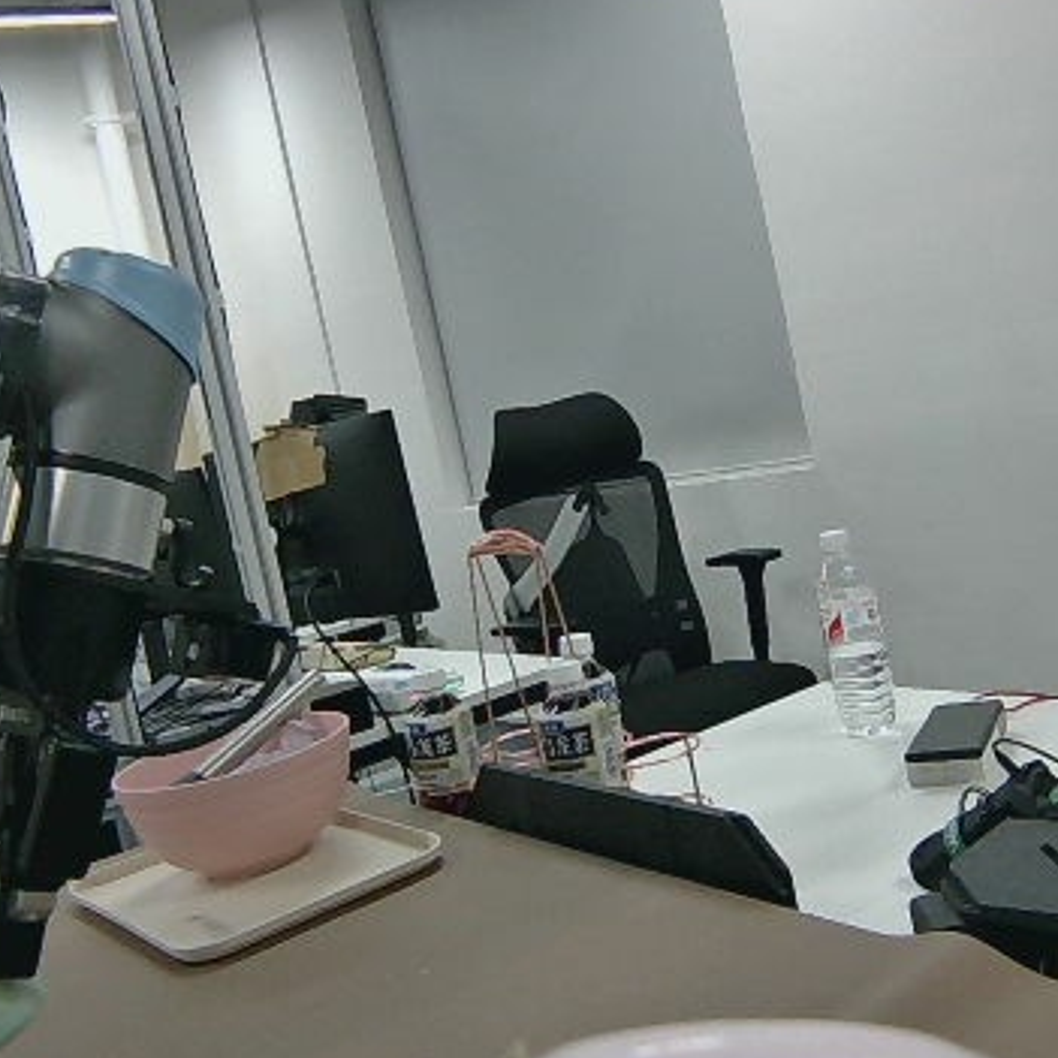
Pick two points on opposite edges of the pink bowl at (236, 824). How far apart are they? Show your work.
Physical size ≈ 16.7 cm
Edges: (138, 833), (344, 776)
Apparent size = sqrt((344 - 138)^2 + (833 - 776)^2) = 214 px
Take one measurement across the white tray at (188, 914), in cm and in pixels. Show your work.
Physical size ≈ 27.1 cm
Edges: (103, 918), (438, 855)
Apparent size = sqrt((438 - 103)^2 + (918 - 855)^2) = 341 px
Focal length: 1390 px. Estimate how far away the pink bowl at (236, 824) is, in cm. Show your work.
Distance from the camera = focal length * physical size / apparent size = 1390 * 16.7 / 214 = 108.5 cm
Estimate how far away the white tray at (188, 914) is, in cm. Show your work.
Distance from the camera = focal length * physical size / apparent size = 1390 * 27.1 / 341 = 110.5 cm
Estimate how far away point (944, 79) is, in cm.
291.9
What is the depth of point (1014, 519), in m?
3.006
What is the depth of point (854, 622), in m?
1.529
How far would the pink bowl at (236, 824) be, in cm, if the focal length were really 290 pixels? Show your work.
Distance from the camera = focal length * physical size / apparent size = 290 * 16.7 / 214 = 22.6 cm
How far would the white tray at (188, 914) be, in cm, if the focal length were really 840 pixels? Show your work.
Distance from the camera = focal length * physical size / apparent size = 840 * 27.1 / 341 = 66.8 cm
